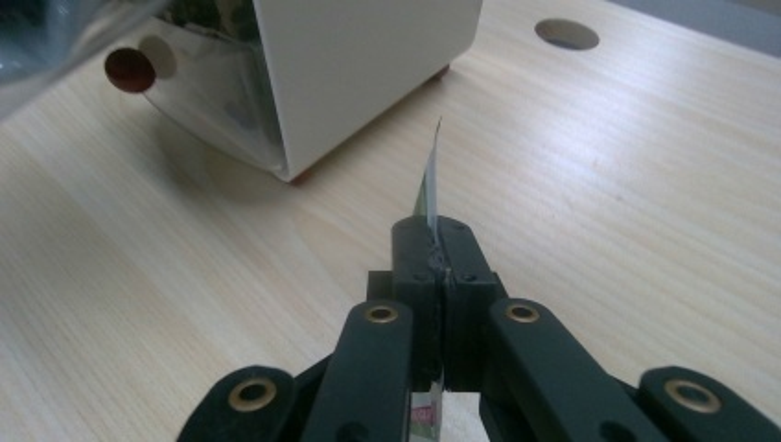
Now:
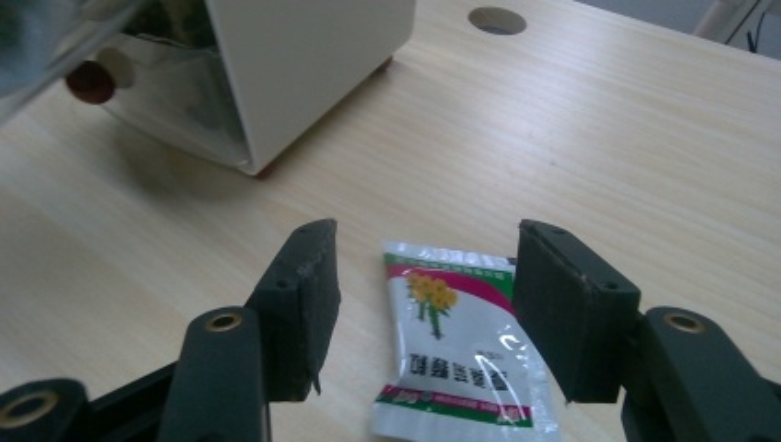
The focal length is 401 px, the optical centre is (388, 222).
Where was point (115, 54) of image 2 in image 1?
[159, 43]
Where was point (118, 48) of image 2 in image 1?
[163, 38]
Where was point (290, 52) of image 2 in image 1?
[339, 53]
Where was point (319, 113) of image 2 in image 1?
[365, 120]
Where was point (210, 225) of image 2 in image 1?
[238, 230]
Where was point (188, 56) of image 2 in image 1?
[230, 49]
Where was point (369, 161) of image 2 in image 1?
[413, 176]
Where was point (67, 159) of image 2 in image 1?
[107, 146]
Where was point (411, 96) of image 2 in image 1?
[465, 110]
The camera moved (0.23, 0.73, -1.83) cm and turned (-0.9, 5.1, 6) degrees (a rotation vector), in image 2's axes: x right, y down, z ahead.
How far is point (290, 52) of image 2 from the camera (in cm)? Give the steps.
Same point in image 1: (339, 53)
Lens distortion: small
With the camera's turn undone = (339, 53) rotated by (0.9, -5.1, -6) degrees = (284, 51)
Disparity in x = 284 - 290 = -6 px, too small to triangulate
Depth by eye ~ 17.0 cm
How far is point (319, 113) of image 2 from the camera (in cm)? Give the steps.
Same point in image 1: (365, 120)
Lens distortion: small
With the camera's turn undone = (365, 120) rotated by (0.9, -5.1, -6) degrees = (318, 117)
Disparity in y = 117 - 113 = 4 px, too small to triangulate
Depth by eye ~ 21.2 cm
